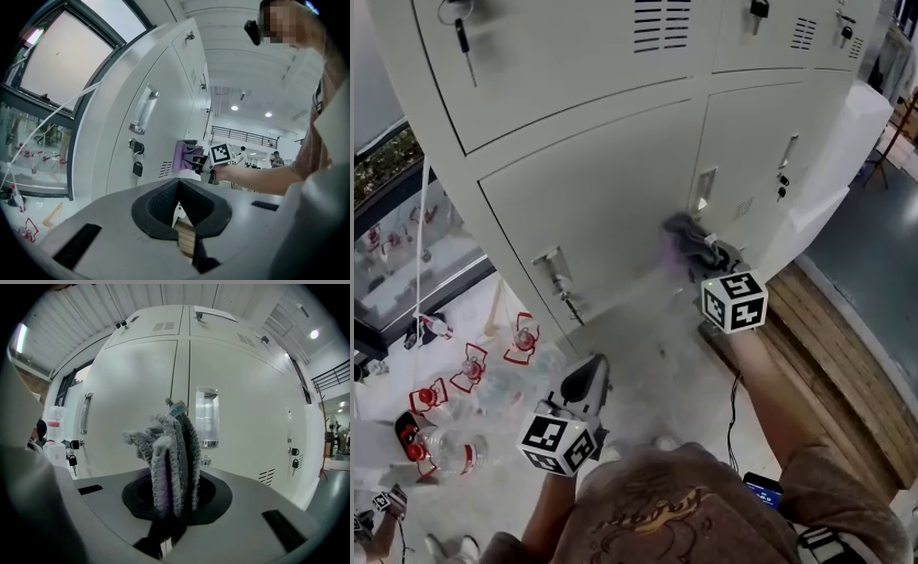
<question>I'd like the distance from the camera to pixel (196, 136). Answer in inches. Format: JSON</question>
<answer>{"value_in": 24.1}</answer>
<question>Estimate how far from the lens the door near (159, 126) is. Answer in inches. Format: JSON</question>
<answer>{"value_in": 8.6}</answer>
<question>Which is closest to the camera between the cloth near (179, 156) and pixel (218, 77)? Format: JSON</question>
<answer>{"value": "cloth near (179, 156)"}</answer>
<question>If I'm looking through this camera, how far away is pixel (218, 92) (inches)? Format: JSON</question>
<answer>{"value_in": 165.8}</answer>
